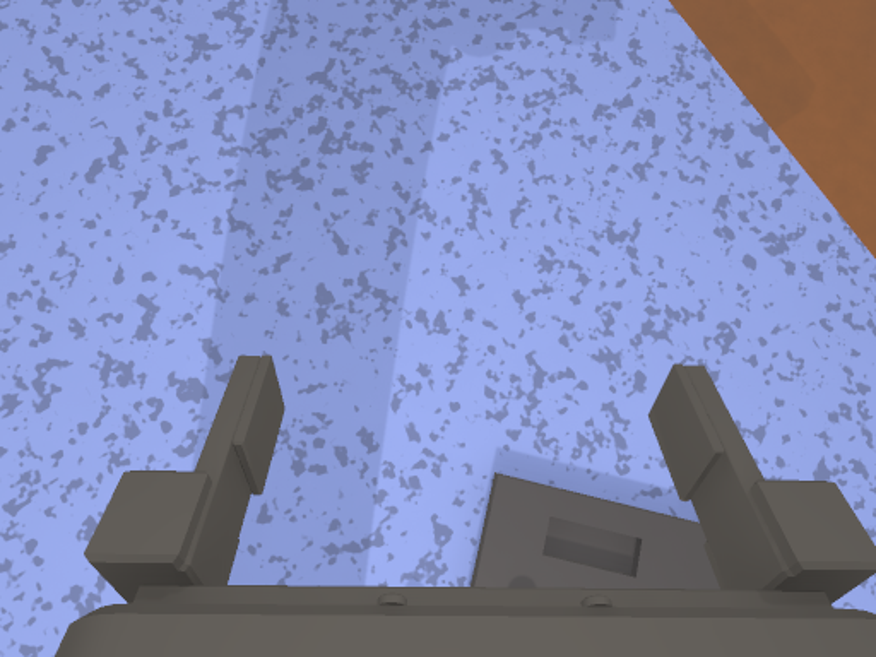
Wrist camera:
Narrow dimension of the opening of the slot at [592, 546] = 18 mm
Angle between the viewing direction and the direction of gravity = 11°
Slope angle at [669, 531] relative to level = 0°
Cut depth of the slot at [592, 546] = 6 mm
